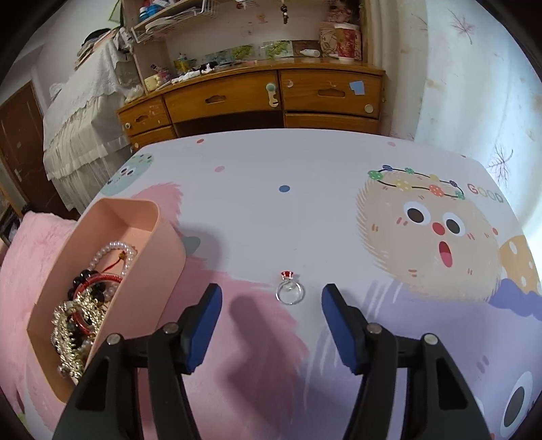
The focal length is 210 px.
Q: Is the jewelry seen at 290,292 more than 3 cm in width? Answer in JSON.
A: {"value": false}
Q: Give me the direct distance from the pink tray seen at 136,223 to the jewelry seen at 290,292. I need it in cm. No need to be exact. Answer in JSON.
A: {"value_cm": 17}
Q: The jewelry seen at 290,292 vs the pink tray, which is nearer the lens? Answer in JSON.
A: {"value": "jewelry"}
